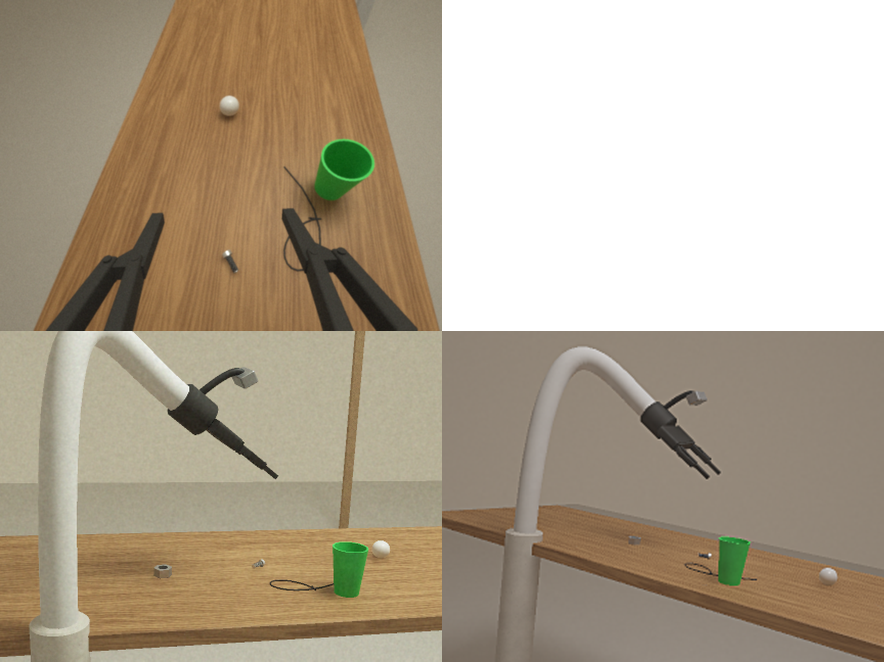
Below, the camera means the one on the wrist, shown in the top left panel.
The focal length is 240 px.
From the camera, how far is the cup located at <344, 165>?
approximately 37.1 cm
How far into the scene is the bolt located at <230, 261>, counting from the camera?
approximately 34.8 cm
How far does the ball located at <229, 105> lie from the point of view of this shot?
approximately 47.1 cm
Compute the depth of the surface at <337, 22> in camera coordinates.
approximately 61.8 cm
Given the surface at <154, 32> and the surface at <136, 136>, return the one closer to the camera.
the surface at <136, 136>
